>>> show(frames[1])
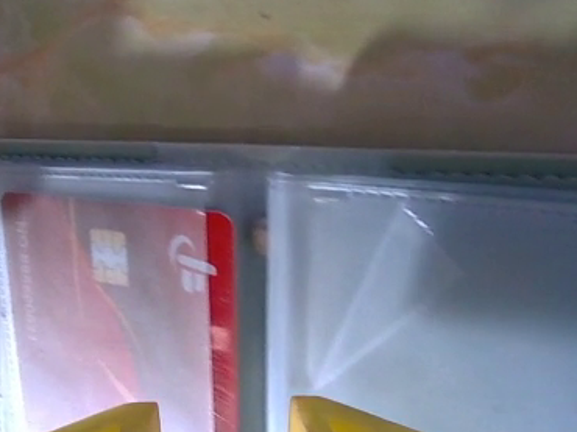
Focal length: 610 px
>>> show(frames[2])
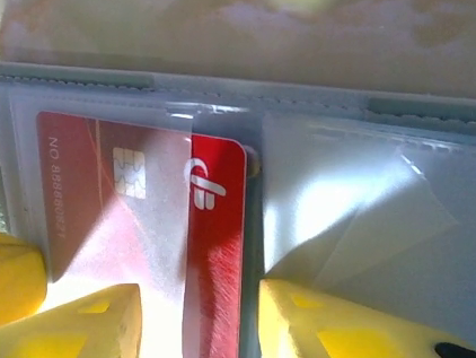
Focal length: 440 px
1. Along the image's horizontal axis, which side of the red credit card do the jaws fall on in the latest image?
right
